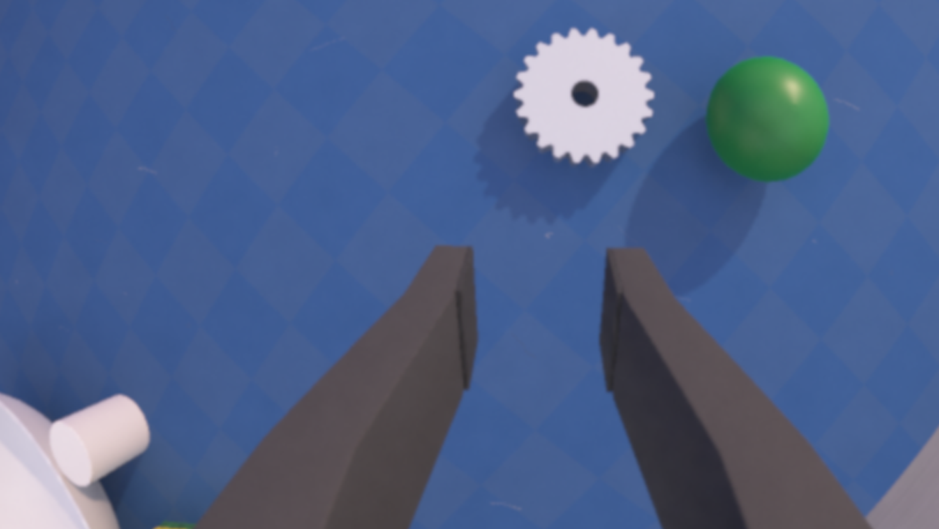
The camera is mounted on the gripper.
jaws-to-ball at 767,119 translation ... right by 6.8 cm, then up by 2.6 cm, then forward by 5.7 cm
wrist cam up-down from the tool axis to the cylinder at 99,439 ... down by 9.2 cm
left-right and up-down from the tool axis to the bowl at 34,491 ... left by 31.9 cm, then down by 16.9 cm
